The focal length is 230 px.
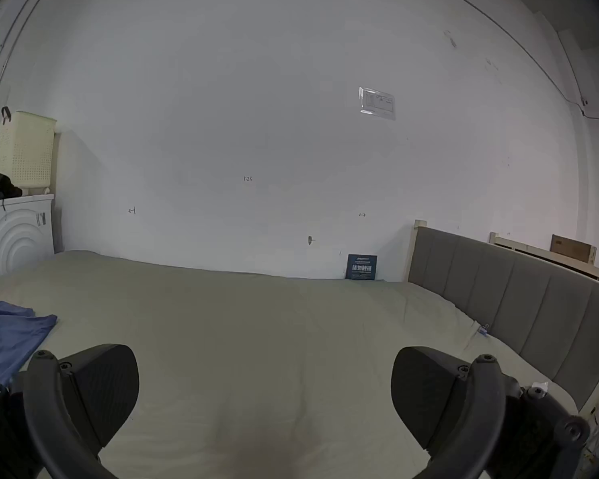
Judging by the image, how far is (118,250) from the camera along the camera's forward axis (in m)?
1.04

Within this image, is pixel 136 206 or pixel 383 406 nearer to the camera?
pixel 383 406

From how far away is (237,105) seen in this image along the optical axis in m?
1.01

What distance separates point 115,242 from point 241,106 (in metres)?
1.04

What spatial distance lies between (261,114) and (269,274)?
0.83 metres

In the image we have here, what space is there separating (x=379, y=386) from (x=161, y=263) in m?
1.16

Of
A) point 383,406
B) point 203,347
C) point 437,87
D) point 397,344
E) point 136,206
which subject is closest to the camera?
point 383,406

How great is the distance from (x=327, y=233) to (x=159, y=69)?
1.34m

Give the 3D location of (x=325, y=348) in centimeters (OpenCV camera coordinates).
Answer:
(7.6, 28.8, 56.5)

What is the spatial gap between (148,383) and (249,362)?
23.1 cm

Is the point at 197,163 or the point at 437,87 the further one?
the point at 437,87

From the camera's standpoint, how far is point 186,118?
0.98 metres

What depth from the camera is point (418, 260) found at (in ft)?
3.69

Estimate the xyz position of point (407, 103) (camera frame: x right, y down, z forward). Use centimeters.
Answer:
(67.4, -79.9, 112.5)

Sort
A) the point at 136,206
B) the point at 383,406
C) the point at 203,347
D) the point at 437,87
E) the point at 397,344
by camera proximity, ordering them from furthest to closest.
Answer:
1. the point at 437,87
2. the point at 136,206
3. the point at 397,344
4. the point at 203,347
5. the point at 383,406

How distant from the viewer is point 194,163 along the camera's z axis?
3.372ft

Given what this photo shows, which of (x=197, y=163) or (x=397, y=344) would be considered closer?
(x=397, y=344)

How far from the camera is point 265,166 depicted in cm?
108.3

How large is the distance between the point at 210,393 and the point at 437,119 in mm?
1698

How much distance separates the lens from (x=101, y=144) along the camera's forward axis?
2.983 feet

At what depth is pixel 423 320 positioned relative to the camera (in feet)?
2.36

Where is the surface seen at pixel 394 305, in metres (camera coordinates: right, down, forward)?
(0.386, 0.261, 0.854)

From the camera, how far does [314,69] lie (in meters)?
1.02
